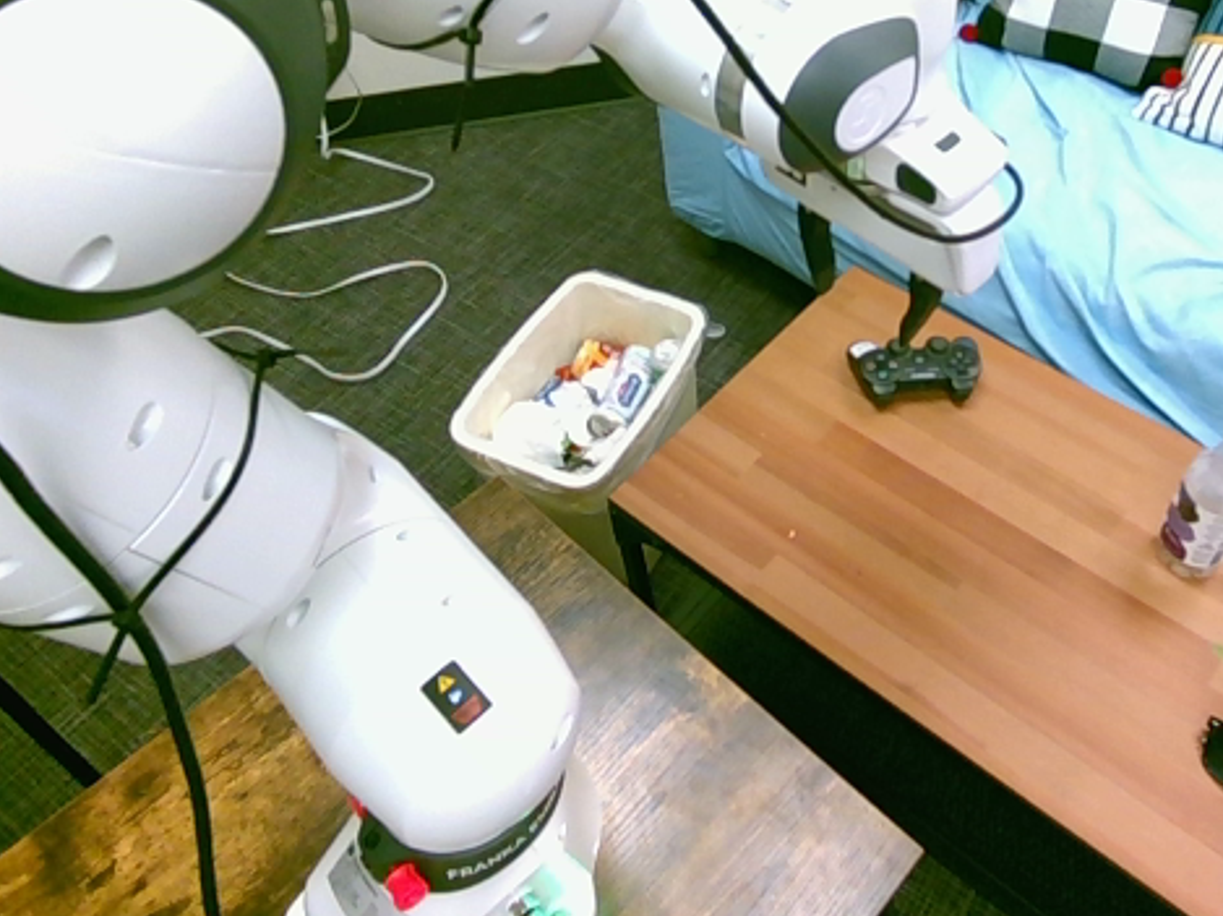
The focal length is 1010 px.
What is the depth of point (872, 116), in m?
0.567
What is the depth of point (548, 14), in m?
0.354
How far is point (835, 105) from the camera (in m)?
0.542
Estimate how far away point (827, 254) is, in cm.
81.6
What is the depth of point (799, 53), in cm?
53.6
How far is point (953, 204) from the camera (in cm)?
64.4
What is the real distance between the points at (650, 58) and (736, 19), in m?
0.061
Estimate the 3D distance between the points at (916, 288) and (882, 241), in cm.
4.5
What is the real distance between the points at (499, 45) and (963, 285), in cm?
41.0
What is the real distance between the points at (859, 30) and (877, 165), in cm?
13.1
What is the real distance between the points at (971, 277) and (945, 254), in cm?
2.4
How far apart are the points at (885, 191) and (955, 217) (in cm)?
6.7
